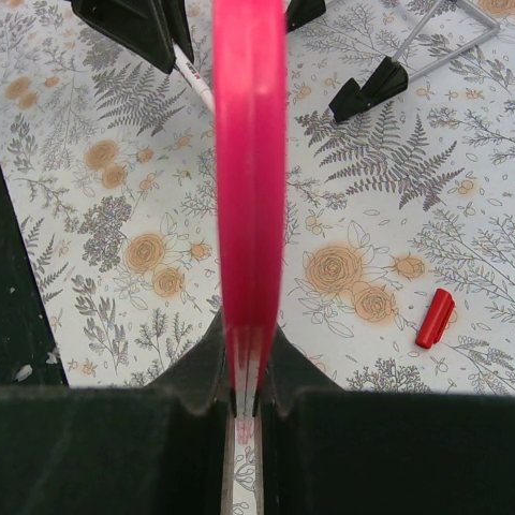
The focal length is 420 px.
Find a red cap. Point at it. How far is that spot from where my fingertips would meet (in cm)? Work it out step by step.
Where the fingertips would meet: at (247, 316), depth ≈ 14.9 cm
Red cap: at (442, 305), depth ≈ 28.7 cm
Forward = object depth − fingertip depth = 28.7 − 14.9 = 13.8 cm
Right of the fingertips ≈ 13.2 cm
Down from the fingertips ≈ 1.0 cm
Total distance = √(forward² + right² + down²) = √(13.8² + 13.2² + 1.0²) = 19.1 cm
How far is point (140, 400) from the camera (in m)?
0.03
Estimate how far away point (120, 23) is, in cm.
29.0
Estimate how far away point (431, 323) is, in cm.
28.5
